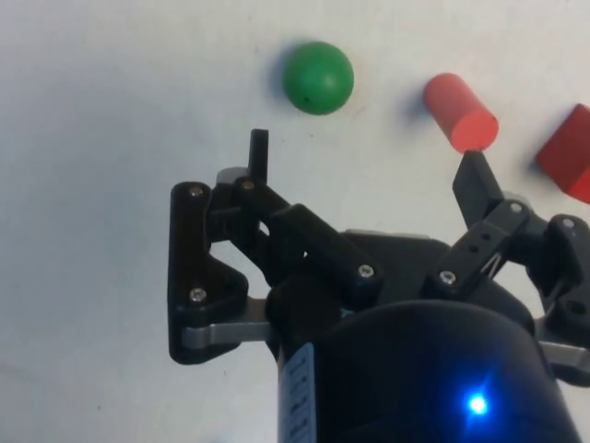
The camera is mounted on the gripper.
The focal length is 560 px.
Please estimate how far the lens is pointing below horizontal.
54°
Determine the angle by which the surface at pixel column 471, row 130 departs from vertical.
83°
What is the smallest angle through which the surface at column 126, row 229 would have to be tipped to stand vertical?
90°
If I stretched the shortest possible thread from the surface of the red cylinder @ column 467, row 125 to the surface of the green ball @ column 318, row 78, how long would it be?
0.057 meters
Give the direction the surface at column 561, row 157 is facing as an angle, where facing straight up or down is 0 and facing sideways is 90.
87°
